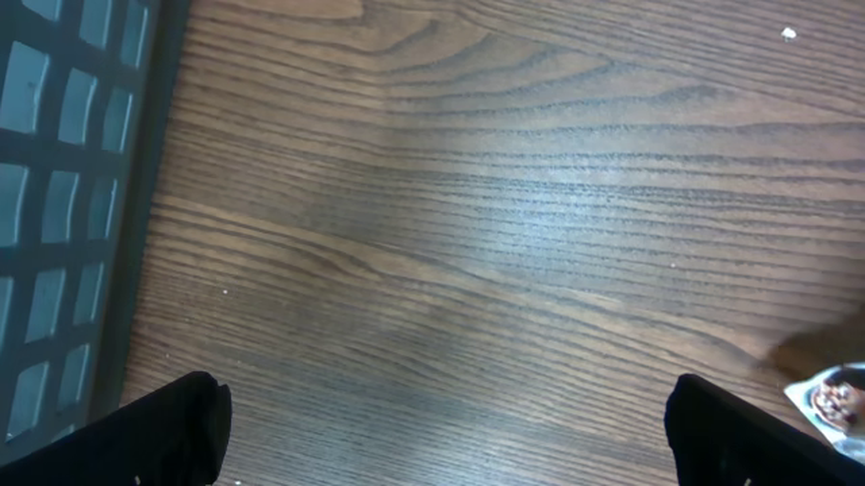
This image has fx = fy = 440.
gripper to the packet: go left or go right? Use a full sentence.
Relative to the gripper, the packet is on the right.
